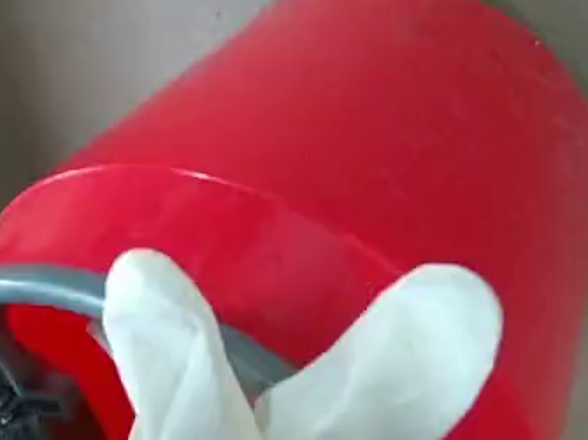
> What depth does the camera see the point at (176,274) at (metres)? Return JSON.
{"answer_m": 0.112}
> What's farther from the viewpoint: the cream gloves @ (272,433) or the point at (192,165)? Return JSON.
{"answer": "point at (192,165)"}
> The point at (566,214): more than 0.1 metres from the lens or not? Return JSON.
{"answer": true}
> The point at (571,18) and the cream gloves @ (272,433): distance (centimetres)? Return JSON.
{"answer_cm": 21.4}
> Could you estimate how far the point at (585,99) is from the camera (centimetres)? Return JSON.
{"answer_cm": 28.0}
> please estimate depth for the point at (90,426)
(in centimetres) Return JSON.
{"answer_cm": 19.9}
